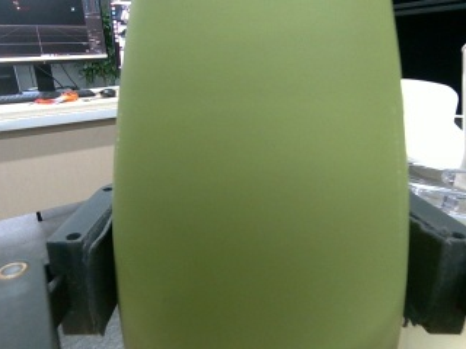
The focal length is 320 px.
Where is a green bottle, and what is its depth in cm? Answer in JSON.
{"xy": [257, 181], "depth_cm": 5.6}
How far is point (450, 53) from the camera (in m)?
0.936
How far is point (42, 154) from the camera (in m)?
1.227
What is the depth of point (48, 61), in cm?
149.3
